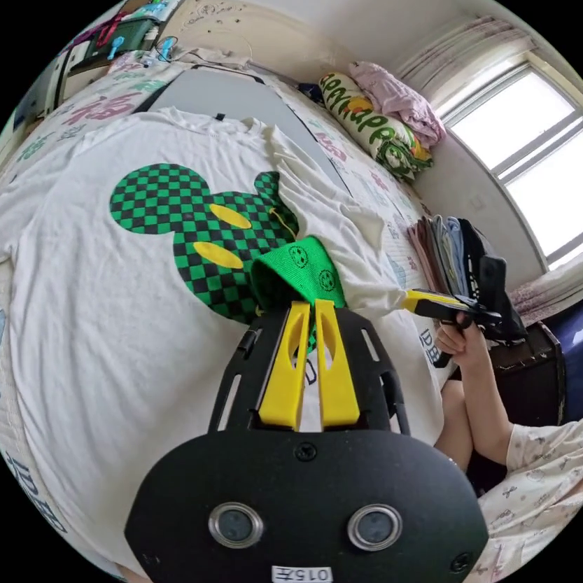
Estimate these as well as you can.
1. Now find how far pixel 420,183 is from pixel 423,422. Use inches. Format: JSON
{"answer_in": 75.0}
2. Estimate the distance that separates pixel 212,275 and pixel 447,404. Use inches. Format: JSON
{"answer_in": 24.5}
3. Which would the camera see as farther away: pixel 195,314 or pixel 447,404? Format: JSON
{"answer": "pixel 447,404"}
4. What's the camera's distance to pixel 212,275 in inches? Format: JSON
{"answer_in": 8.6}
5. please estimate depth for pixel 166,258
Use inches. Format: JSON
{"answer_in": 7.9}
